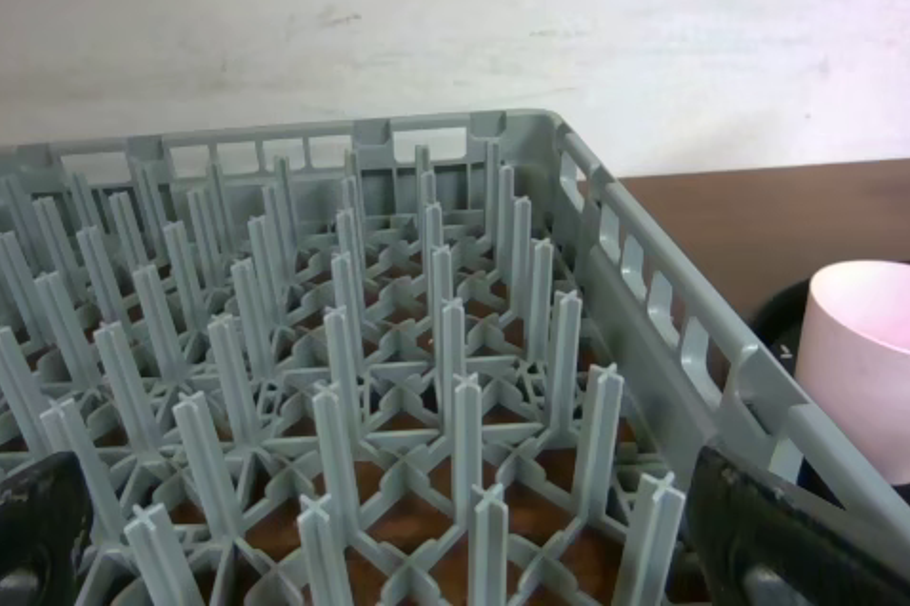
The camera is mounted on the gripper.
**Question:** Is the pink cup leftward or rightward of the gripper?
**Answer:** right

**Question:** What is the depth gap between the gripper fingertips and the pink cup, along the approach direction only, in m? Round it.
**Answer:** 0.13

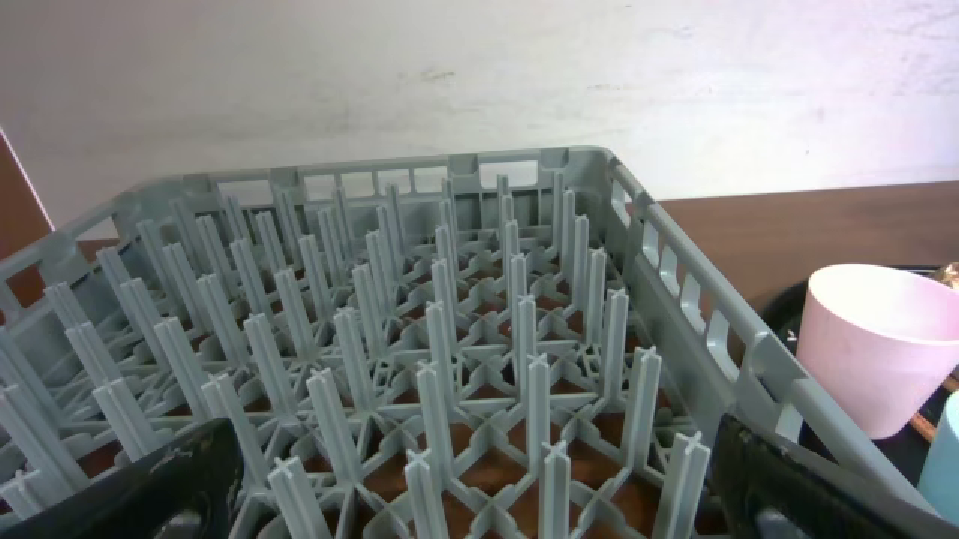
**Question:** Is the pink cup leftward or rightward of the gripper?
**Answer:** right

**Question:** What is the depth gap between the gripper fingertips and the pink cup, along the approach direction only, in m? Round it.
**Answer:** 0.13

